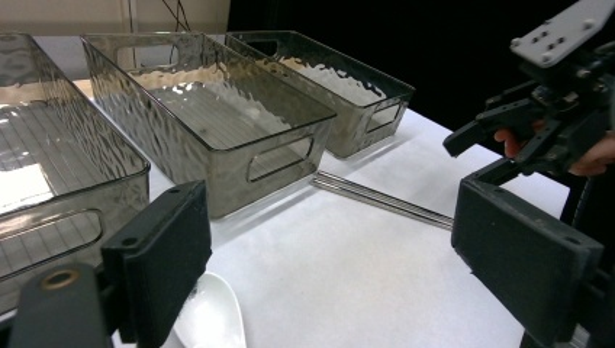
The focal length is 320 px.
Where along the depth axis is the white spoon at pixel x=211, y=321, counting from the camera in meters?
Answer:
0.210
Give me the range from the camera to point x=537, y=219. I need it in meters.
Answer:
0.071
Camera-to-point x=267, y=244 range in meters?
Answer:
0.272
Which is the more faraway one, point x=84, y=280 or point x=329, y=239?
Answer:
point x=329, y=239
